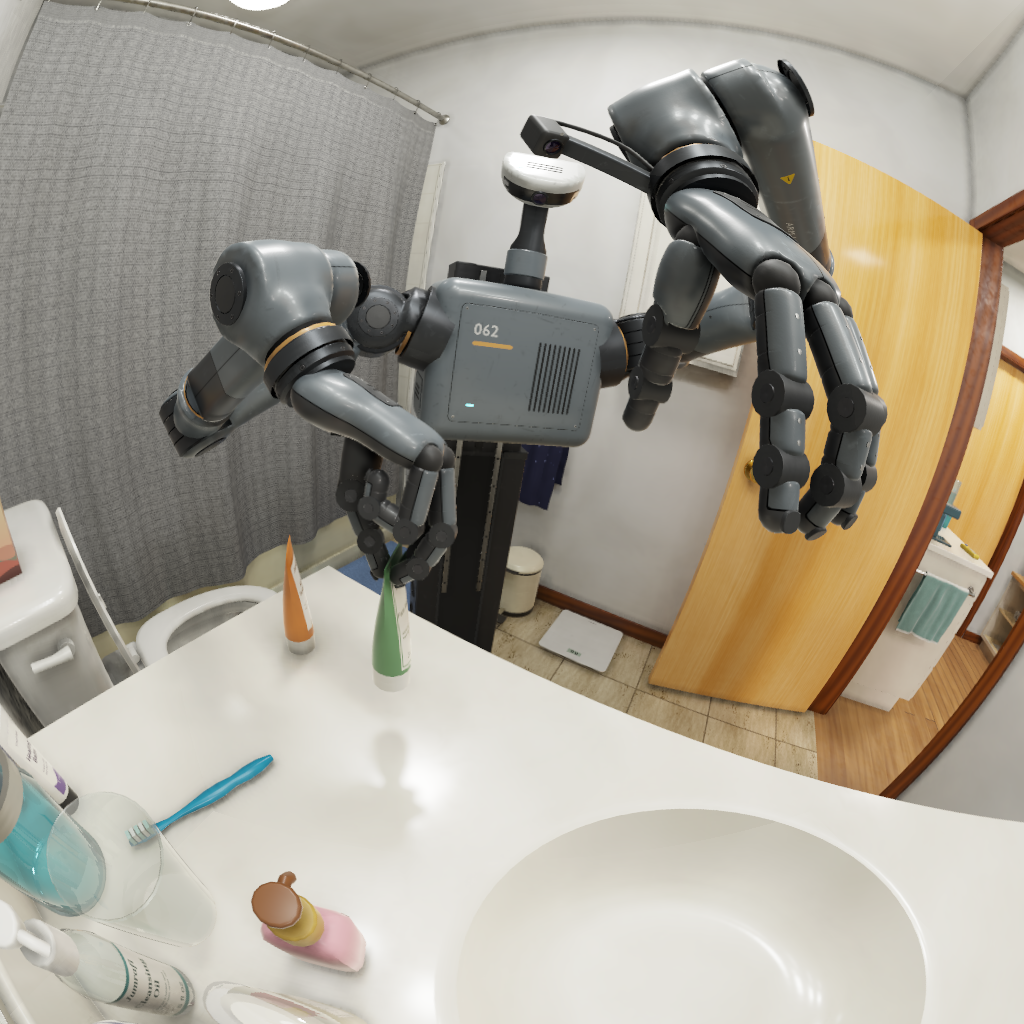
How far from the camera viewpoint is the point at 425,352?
57.9 cm

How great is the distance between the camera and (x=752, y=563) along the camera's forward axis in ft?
4.386

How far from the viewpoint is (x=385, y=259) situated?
158.1cm

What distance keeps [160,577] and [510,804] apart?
4.762 feet

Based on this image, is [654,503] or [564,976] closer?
[564,976]

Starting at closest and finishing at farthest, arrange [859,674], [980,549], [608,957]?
1. [608,957]
2. [859,674]
3. [980,549]

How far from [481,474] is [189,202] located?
3.928 feet

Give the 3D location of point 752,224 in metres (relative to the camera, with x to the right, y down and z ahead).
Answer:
(0.098, -0.117, 0.135)

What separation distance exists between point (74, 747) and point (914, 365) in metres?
1.959

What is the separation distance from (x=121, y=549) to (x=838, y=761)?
2.685 metres

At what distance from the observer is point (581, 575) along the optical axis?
1942 mm

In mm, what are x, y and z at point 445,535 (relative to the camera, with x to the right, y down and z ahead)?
(-43, 15, 285)

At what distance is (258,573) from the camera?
5.188 ft

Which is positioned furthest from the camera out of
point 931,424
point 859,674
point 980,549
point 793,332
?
point 980,549

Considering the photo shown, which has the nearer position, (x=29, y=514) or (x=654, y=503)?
(x=29, y=514)

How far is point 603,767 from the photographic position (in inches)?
14.44

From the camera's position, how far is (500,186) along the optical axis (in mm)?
1518

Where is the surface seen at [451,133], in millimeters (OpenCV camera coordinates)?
(-279, -1748, 1505)

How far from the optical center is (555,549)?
1.962m

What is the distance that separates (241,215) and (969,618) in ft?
15.957

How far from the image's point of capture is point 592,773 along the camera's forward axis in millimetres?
360

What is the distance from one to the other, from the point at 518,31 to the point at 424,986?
106.75 inches

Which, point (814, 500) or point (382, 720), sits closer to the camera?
point (814, 500)
